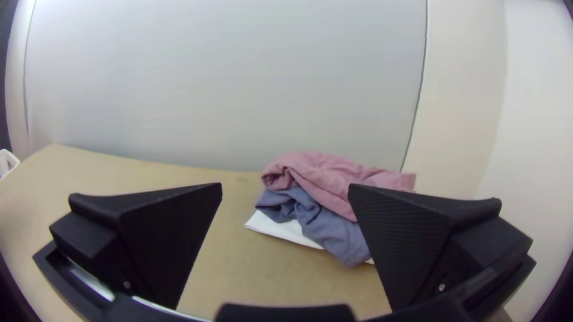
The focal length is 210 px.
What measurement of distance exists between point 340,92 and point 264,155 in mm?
293

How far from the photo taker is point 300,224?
292 millimetres

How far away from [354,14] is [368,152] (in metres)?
0.455

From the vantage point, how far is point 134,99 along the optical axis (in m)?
0.481

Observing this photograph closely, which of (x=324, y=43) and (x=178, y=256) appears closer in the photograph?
(x=178, y=256)

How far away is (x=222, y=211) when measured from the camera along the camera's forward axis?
15.02 inches

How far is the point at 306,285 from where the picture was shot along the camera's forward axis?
0.241 m

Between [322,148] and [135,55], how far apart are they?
0.642m

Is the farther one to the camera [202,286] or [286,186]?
[286,186]

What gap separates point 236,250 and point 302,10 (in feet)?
1.911

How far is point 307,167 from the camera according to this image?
12.52 inches

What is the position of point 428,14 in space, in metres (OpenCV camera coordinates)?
(0.534, -0.463, 0.528)

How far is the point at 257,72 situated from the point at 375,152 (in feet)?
1.544

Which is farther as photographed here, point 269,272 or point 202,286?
point 269,272

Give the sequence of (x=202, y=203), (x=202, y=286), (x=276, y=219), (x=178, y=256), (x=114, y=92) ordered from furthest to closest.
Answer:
1. (x=114, y=92)
2. (x=276, y=219)
3. (x=202, y=286)
4. (x=202, y=203)
5. (x=178, y=256)

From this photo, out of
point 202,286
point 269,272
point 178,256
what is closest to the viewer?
point 178,256

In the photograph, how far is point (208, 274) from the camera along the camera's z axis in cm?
23.4

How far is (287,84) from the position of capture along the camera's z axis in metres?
0.551

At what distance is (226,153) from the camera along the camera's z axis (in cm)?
58.1

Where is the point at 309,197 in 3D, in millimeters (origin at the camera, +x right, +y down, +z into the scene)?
(34, 92, 302)

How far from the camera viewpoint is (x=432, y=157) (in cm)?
73.5

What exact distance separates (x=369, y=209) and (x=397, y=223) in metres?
0.022

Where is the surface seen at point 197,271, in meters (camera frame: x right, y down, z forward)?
(-0.133, 0.200, 0.235)
